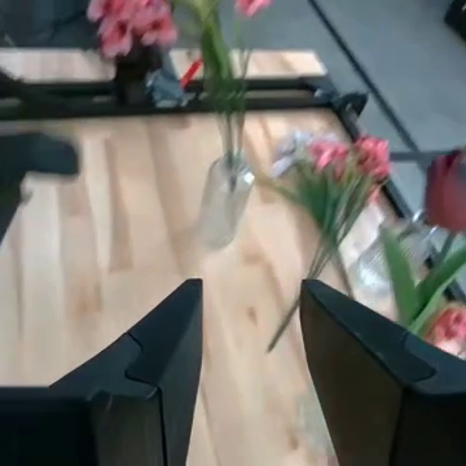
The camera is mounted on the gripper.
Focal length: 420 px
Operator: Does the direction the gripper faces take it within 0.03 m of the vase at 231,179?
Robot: No
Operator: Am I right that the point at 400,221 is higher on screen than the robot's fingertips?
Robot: Yes
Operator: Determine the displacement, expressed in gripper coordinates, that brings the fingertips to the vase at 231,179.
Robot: Left: 0.001 m; down: 0.060 m; forward: 0.372 m
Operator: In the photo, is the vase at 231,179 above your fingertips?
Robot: Yes
